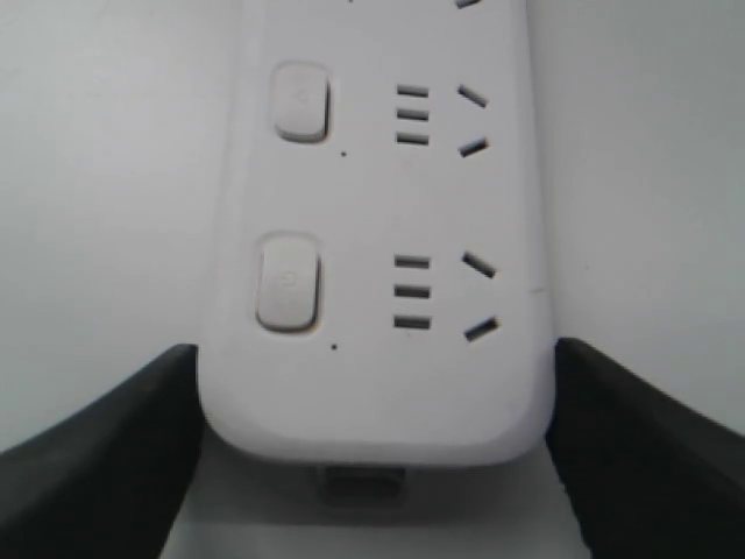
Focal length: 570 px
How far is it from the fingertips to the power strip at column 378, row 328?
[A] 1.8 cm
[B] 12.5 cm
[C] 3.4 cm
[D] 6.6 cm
A
